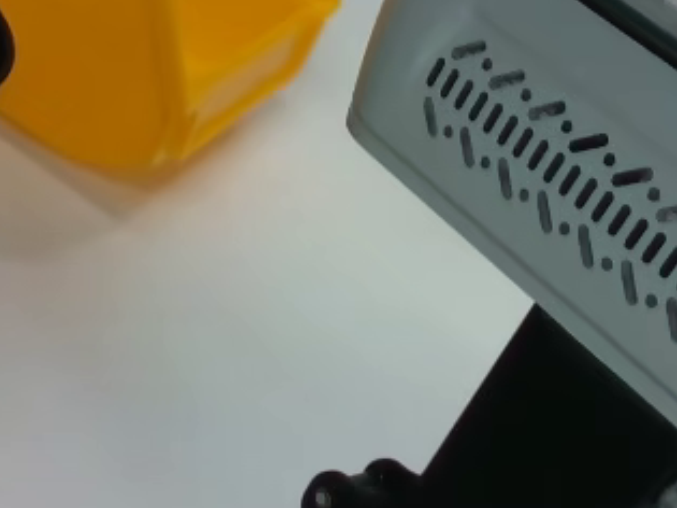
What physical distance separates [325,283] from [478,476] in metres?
0.27

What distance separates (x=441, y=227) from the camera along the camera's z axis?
1.877 feet

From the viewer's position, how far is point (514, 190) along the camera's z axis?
156mm

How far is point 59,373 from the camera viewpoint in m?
0.41

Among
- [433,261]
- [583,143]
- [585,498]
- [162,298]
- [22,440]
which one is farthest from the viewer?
[433,261]

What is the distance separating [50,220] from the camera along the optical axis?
0.47 meters

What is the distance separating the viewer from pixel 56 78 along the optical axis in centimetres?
48.4

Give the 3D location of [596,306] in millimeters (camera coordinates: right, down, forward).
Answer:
(30, 6, 151)

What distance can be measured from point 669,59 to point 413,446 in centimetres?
33.1

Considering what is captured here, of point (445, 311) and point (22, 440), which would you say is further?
point (445, 311)

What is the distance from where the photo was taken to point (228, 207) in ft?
1.69

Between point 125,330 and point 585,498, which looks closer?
point 585,498

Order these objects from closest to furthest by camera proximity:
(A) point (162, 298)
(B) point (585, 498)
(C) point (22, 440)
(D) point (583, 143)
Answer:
(D) point (583, 143) → (B) point (585, 498) → (C) point (22, 440) → (A) point (162, 298)

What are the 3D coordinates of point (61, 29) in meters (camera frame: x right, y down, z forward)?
(-0.099, -0.080, 0.471)

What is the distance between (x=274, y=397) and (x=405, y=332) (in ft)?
0.25

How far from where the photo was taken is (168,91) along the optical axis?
463mm

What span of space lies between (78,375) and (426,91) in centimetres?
27.6

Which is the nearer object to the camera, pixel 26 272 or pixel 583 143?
pixel 583 143

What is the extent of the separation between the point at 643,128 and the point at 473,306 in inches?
15.68

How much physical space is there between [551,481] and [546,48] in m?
0.11

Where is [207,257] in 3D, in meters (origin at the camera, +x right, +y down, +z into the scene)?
(-0.049, 0.001, 0.488)

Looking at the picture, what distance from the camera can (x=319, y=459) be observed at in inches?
17.07

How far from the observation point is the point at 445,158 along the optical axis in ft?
0.54
